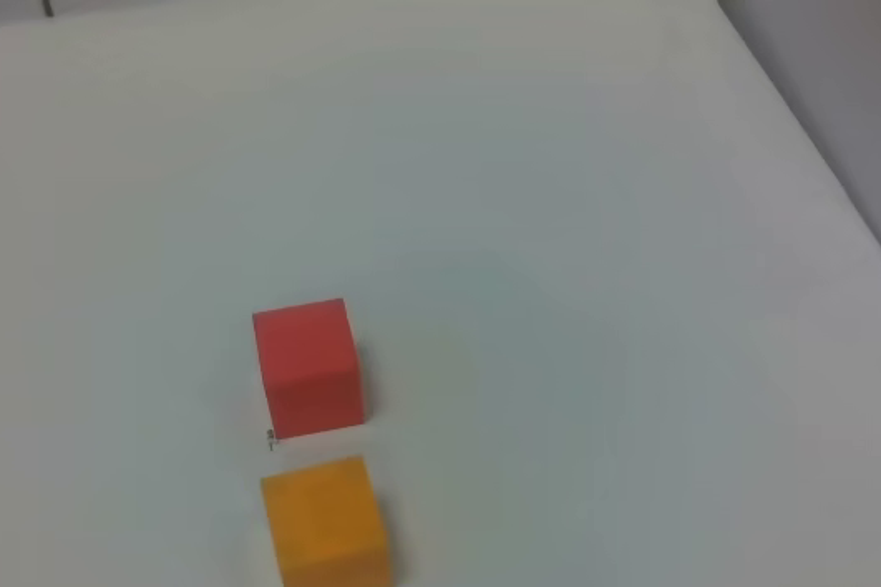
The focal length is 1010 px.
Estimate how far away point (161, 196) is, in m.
0.563
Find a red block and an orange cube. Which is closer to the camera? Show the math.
Red block: at (309, 357), depth ≈ 42.0 cm
Orange cube: at (327, 529), depth ≈ 37.3 cm
Comparison: 37.3 < 42.0
Closer: orange cube
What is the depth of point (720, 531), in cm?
41.5
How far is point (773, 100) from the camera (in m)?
0.599
